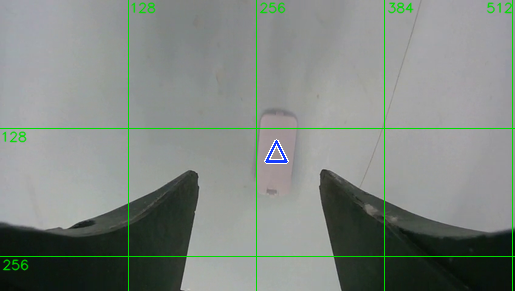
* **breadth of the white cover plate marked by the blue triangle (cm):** 3
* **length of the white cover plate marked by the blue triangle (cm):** 7
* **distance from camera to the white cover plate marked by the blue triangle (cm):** 20
